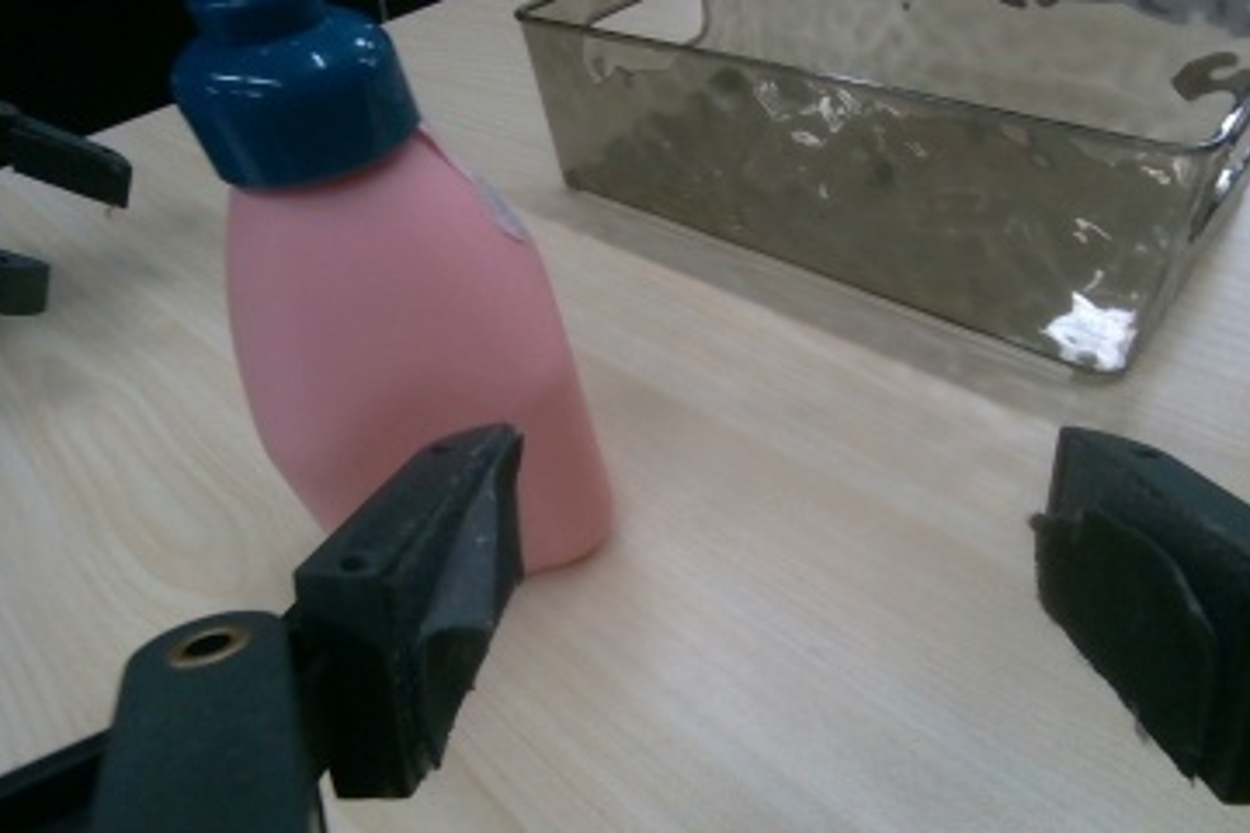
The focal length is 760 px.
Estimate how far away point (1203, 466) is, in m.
0.209
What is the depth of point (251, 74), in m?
0.122
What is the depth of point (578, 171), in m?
0.344
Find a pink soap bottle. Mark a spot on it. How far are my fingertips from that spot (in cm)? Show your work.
Where the fingertips would meet: pixel (770, 460), depth ~ 11.2 cm
Pink soap bottle: pixel (397, 327), depth ~ 14.3 cm
Forward = object depth - fingertip depth = 14.3 - 11.2 = 3.1 cm
Right of the fingertips ~ -6.8 cm
Down from the fingertips ~ -2.3 cm
Total distance = sqrt(forward**2 + right**2 + down**2) = sqrt(3.1**2 + (-6.8)**2 + (-2.3)**2) = 7.8 cm
